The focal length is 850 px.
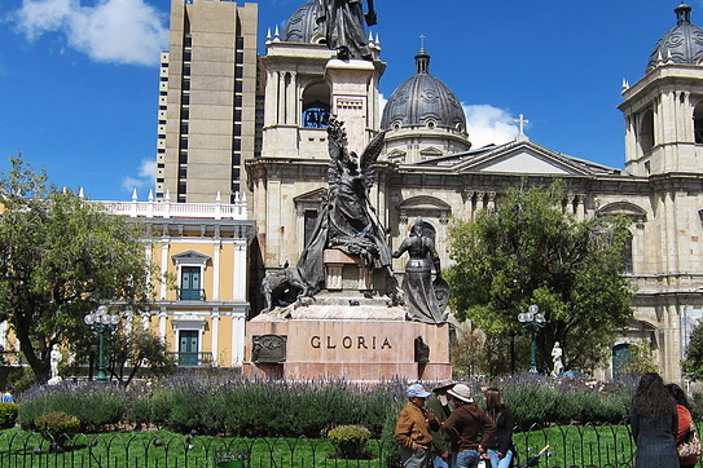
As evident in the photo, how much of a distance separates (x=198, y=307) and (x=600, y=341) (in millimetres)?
19129

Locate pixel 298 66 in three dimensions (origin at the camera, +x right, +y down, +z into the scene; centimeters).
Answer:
(-283, -899, 4608)

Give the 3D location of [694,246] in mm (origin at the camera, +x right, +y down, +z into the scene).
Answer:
(19296, 686, 46972)

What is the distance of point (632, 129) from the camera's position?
5252 cm

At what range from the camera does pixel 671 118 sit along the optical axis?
47947 millimetres

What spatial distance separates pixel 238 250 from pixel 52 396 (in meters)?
27.0

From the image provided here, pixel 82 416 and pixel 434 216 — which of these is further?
pixel 434 216

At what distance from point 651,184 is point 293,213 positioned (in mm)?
20985

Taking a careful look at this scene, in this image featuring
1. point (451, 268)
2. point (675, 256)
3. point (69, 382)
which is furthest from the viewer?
point (675, 256)

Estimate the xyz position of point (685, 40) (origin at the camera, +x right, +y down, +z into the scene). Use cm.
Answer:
(1976, -1146, 4971)

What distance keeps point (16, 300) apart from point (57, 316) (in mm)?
1441

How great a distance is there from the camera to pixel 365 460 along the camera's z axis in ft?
37.8

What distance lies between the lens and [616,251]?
1426 inches

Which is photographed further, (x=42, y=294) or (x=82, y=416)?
(x=42, y=294)

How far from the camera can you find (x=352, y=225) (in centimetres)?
1538

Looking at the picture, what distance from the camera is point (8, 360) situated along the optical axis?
38016 millimetres

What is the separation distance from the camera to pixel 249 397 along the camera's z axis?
13030mm

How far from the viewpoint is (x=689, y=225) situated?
47014 millimetres

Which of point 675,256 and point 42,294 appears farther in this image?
point 675,256

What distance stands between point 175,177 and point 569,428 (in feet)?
225

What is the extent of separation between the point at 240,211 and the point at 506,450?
35681 millimetres

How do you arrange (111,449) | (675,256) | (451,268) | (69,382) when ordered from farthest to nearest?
(675,256), (451,268), (69,382), (111,449)

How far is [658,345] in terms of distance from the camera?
1853 inches
